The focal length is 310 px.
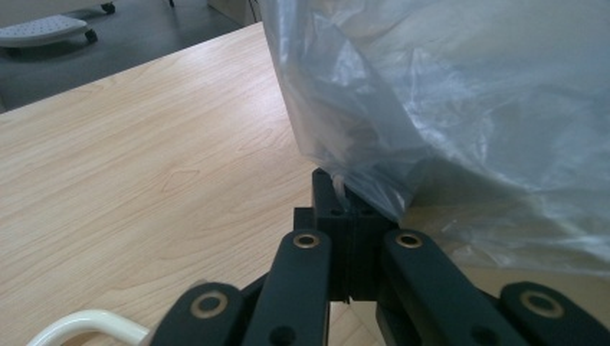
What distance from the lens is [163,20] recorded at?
5.594ft

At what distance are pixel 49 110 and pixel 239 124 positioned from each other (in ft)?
0.609

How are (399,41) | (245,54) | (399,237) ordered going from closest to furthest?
(399,237) < (399,41) < (245,54)

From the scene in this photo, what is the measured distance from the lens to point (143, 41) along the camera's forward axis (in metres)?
1.559

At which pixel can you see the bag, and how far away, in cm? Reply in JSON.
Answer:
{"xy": [374, 189], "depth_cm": 9.2}

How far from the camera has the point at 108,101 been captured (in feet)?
1.005

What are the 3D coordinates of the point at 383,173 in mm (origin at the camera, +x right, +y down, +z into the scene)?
(23, 0, 92)

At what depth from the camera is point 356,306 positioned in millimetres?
181

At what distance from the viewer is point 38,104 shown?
0.301 meters

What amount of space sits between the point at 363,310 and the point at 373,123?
13.0 cm

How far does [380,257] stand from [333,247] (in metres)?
0.013

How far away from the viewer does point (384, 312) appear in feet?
0.241

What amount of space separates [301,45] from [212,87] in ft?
0.819

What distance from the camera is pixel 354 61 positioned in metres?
0.093

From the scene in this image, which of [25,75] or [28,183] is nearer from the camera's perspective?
[28,183]

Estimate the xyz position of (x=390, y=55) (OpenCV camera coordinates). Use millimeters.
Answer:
(27, -37, 99)

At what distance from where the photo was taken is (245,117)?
292 millimetres

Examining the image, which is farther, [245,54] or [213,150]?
[245,54]
